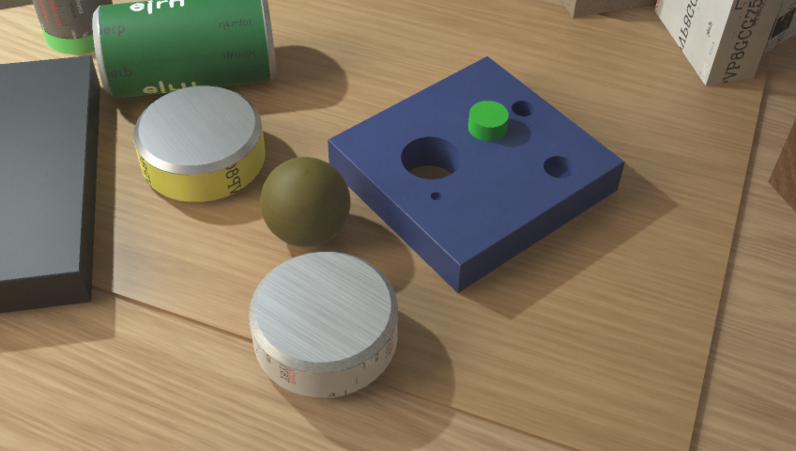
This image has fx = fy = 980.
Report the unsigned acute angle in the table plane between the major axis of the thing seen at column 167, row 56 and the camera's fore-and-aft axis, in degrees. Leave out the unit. 79
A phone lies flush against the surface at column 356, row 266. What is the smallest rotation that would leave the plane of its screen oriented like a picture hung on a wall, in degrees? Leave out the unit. 90
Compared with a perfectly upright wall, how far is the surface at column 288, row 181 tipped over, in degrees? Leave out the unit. 67
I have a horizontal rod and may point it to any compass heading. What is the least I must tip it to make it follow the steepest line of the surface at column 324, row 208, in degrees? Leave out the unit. 56
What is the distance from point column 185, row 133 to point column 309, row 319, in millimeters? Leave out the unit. 174
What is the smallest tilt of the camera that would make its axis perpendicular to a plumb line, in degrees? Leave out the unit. 49
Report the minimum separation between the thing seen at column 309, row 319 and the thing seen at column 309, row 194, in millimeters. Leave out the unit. 15
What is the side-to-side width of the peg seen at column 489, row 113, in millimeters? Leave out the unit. 26
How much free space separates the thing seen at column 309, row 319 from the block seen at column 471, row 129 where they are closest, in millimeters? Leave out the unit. 42
